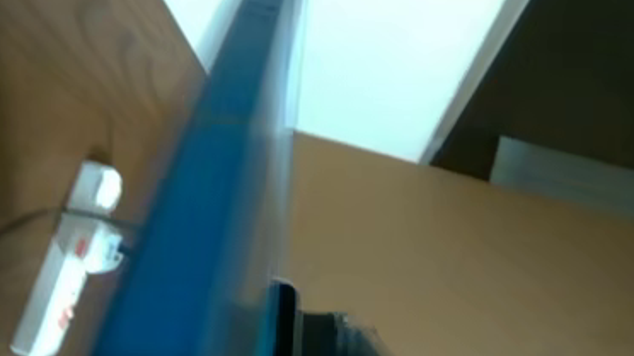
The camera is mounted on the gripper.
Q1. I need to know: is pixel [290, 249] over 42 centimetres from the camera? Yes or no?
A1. Yes

